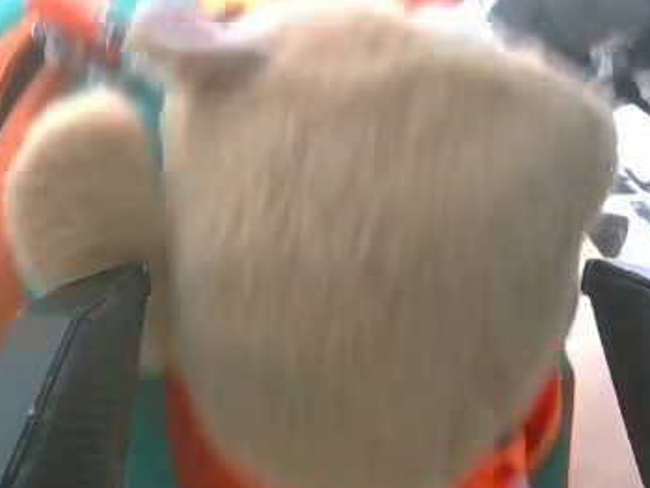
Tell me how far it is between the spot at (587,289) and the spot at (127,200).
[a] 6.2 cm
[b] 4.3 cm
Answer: a
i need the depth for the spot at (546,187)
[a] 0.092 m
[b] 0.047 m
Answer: a
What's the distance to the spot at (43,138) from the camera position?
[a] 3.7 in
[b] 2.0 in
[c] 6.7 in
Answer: a
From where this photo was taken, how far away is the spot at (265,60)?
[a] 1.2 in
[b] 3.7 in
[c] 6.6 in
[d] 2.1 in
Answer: b
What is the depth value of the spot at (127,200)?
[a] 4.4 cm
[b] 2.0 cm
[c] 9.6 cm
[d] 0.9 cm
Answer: c
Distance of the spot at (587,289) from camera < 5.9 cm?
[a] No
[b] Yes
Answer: a
